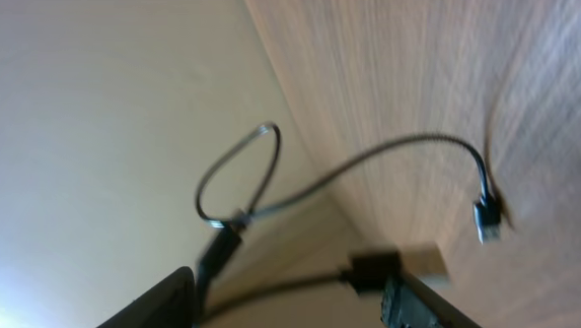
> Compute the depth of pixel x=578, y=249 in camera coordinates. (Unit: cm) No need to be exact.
16
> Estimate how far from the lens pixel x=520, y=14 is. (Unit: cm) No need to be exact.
12
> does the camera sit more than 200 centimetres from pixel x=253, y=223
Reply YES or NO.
NO.
